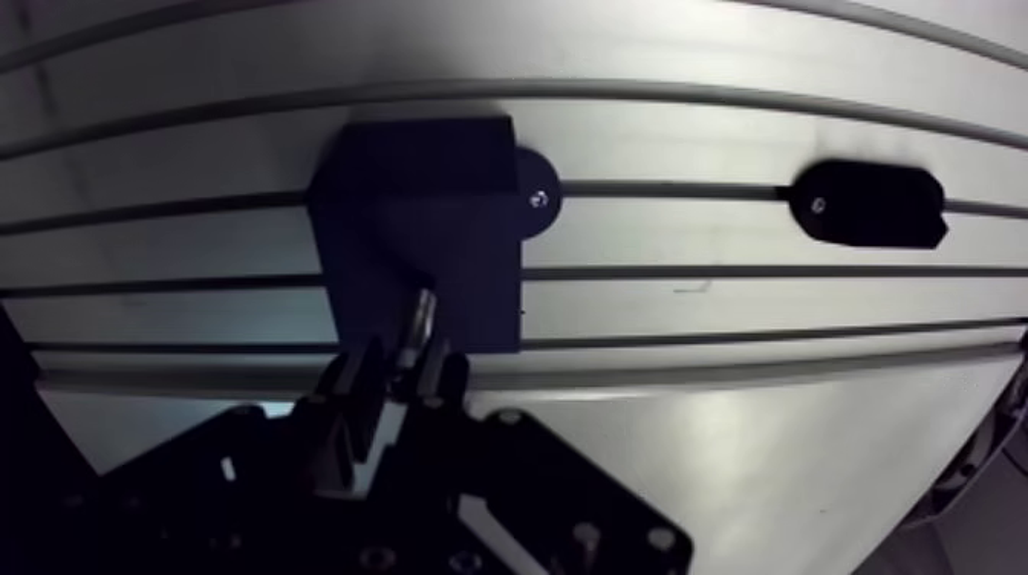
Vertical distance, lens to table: 241 mm
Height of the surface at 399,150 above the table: 31 mm
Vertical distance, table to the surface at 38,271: 0 mm
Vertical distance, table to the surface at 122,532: 199 mm
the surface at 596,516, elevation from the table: 190 mm
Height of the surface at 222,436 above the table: 167 mm
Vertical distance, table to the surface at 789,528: 16 mm
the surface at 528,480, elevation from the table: 177 mm
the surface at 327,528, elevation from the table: 195 mm
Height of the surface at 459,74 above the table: 0 mm
